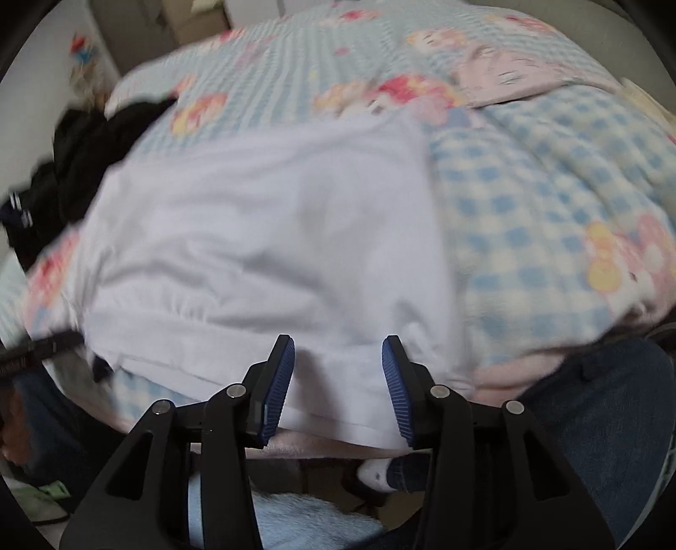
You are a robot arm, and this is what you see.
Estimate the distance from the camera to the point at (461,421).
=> Roughly 6.1 centimeters from the viewpoint.
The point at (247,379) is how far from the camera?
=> The depth is 8.6 centimeters.
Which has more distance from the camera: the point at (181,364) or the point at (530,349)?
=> It's the point at (181,364).
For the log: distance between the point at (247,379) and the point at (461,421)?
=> Approximately 7.3 centimeters.
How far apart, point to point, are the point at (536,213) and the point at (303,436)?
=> Roughly 20.9 centimeters.
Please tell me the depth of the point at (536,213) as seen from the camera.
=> It's about 13.9 centimeters away.
